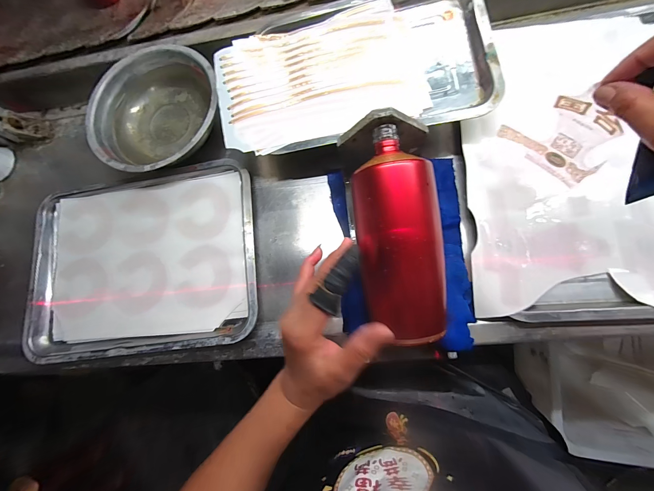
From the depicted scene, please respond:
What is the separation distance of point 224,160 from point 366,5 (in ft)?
0.944

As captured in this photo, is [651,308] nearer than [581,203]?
Yes

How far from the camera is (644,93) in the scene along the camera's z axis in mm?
193

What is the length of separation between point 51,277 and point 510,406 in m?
0.667

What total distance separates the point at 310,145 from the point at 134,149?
0.970 feet

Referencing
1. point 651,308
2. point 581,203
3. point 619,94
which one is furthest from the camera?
point 581,203

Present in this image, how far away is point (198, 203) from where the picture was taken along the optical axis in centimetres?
42.6

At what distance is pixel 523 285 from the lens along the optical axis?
12.94 inches

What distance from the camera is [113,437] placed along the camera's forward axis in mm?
762

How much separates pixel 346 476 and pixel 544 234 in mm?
342

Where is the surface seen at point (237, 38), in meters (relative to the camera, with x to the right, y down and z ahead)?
(-0.125, -0.289, 0.403)

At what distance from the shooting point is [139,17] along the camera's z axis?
1.581ft

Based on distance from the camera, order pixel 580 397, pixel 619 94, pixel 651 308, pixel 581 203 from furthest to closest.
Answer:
pixel 580 397
pixel 581 203
pixel 651 308
pixel 619 94

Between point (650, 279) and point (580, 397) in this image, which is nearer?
point (650, 279)

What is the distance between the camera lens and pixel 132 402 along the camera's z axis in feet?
2.675

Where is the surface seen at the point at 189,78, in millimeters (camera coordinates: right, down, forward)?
(-217, -263, 454)

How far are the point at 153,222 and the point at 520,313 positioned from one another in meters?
0.499

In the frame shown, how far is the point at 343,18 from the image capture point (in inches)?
15.60

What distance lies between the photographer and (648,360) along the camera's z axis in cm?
76.3

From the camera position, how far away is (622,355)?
30.89 inches

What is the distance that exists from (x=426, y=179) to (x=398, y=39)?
233 mm

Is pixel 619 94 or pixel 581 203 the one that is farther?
pixel 581 203

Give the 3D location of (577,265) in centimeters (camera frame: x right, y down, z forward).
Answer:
(29.1, 2.3, 33.5)
